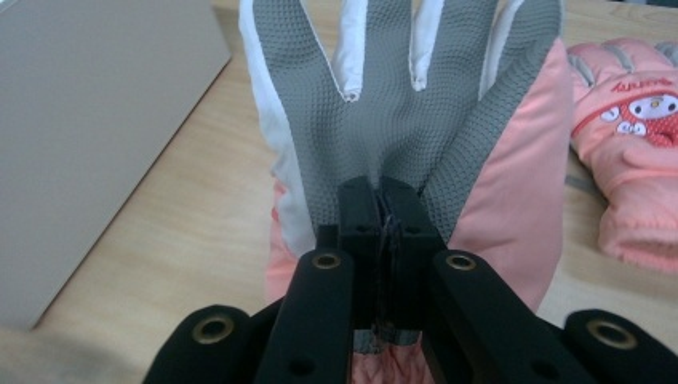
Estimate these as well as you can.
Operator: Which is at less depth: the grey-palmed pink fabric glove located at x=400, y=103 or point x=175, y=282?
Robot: The grey-palmed pink fabric glove located at x=400, y=103
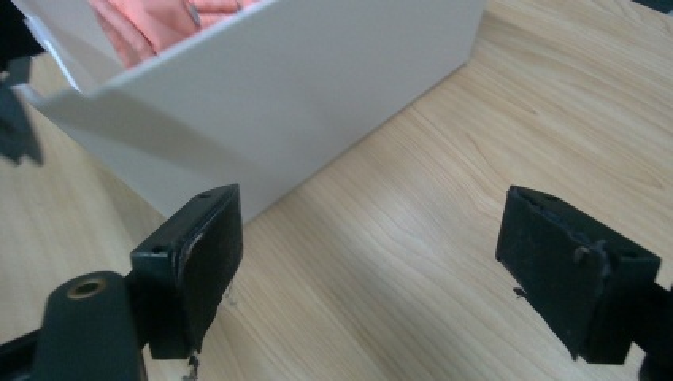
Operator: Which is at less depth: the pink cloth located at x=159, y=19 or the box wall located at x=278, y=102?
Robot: The pink cloth
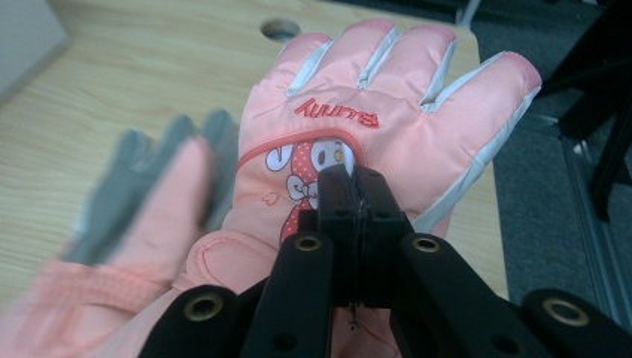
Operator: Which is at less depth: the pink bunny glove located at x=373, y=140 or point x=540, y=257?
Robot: The pink bunny glove located at x=373, y=140
